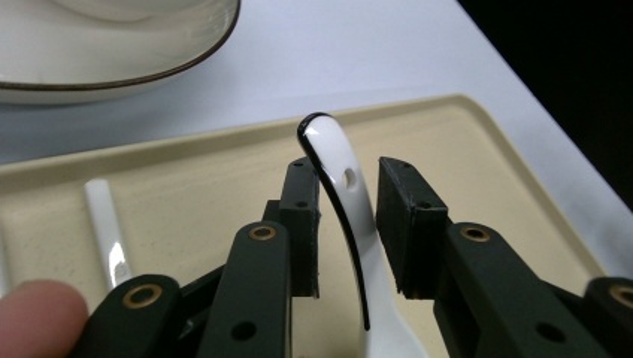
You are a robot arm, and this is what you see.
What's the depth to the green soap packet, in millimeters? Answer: Not in the image.
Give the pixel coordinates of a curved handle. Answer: <338, 194>
